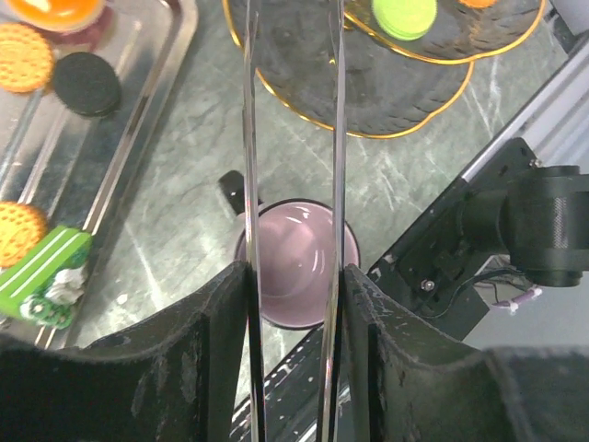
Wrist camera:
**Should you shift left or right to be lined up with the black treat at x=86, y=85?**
left

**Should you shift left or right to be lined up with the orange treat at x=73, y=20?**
left

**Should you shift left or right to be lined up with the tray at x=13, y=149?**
left

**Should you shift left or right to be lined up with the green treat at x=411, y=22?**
right

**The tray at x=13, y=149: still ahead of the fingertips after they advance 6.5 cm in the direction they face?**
yes

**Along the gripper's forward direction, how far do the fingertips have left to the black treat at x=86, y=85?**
about 18.8 cm

